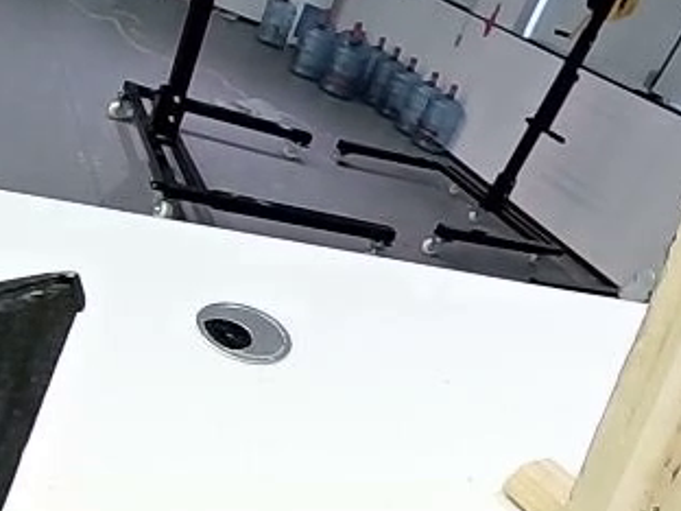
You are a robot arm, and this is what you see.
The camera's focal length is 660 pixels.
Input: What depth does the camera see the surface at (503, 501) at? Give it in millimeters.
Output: 358
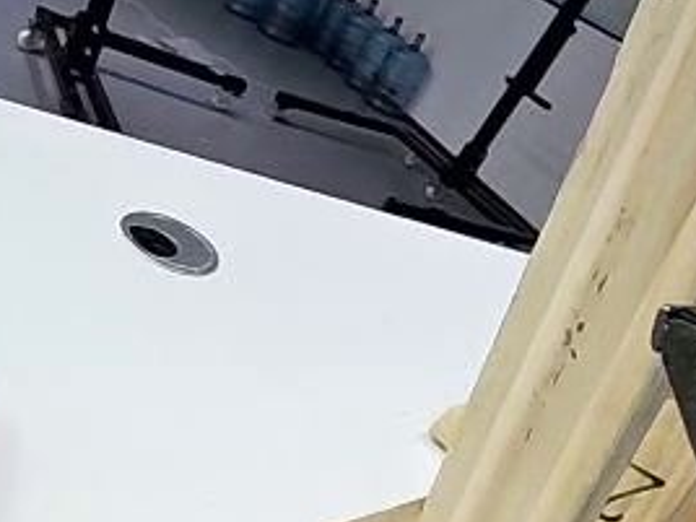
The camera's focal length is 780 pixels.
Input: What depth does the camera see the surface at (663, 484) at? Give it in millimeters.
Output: 289
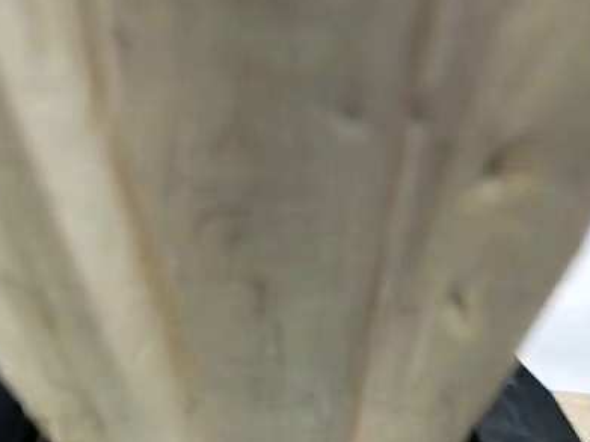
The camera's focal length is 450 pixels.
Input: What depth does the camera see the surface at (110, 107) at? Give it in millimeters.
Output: 47
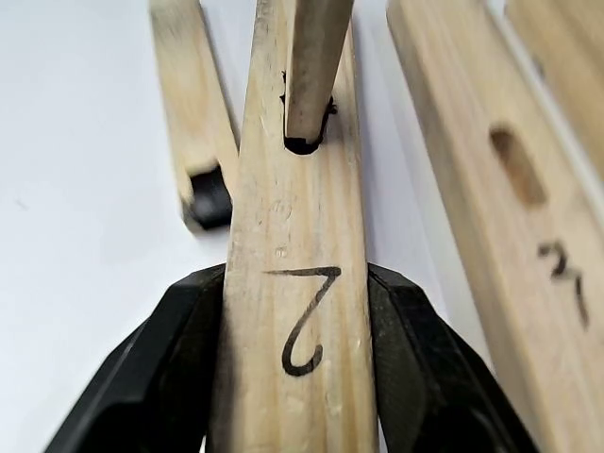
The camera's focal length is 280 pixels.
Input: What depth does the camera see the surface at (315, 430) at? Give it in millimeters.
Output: 66
